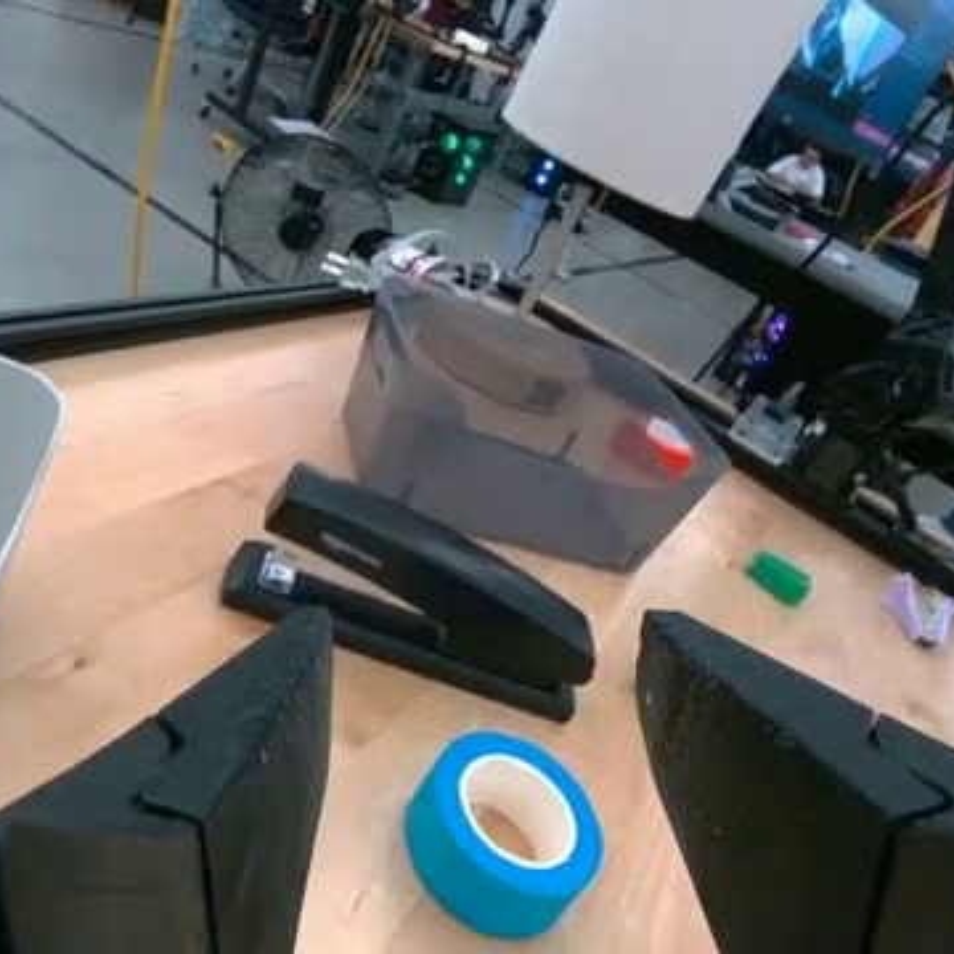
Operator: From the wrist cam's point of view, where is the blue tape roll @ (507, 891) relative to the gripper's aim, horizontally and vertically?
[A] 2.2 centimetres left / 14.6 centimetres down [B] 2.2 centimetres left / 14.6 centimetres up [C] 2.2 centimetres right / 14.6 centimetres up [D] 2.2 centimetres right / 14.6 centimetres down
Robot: D
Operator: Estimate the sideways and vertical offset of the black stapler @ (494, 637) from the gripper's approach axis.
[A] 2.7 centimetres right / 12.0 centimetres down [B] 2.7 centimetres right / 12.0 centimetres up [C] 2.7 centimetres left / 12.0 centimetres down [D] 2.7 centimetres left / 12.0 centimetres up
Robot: A
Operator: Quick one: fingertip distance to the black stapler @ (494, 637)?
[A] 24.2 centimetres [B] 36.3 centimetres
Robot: A
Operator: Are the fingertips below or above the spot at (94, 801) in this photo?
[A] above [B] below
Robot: A
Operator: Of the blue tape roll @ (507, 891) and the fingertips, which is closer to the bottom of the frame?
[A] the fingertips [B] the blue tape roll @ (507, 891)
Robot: B
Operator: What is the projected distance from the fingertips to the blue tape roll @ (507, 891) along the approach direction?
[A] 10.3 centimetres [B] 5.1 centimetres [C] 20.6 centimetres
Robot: A
